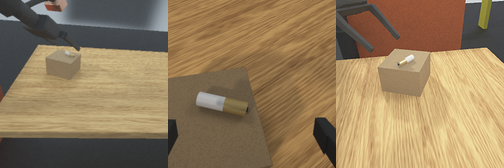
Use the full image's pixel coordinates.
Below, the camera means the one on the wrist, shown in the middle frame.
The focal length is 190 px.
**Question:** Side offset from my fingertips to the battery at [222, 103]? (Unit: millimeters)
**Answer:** Roughly 22 millimeters to the left for the battery at [222, 103].

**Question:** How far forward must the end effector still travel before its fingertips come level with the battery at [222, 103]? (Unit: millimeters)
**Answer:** Something like 52 millimeters.

